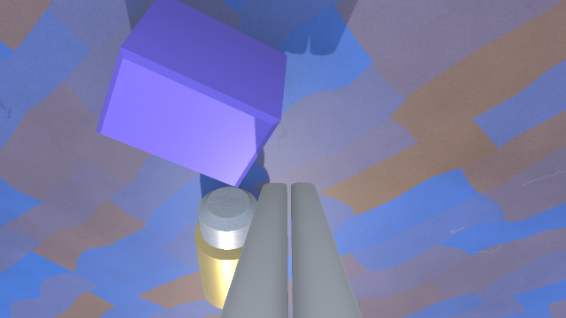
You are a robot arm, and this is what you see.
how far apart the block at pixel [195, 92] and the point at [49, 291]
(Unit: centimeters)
It's about 15.4 centimetres.
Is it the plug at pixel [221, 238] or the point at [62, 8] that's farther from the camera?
The plug at pixel [221, 238], it's more distant.
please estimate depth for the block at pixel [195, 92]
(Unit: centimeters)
The camera is 8.2 centimetres from the block at pixel [195, 92].
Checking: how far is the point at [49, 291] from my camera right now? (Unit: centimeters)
Maybe 18.9 centimetres.
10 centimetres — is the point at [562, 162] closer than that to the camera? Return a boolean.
false
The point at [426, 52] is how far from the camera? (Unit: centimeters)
Approximately 10.7 centimetres.
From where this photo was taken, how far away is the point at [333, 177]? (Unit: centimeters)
Estimated at 13.6 centimetres.
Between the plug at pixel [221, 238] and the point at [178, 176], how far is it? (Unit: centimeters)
Just about 2.7 centimetres.
